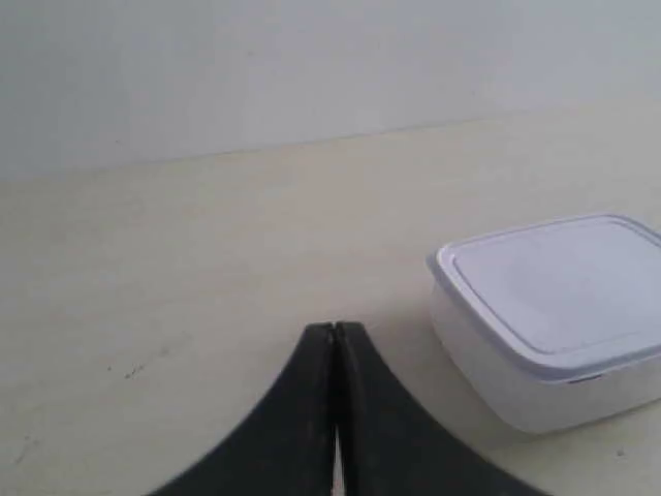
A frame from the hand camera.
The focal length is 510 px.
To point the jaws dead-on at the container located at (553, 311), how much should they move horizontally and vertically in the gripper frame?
13.8 cm to the right / 9.1 cm down.
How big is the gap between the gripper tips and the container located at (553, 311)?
24.4 cm.
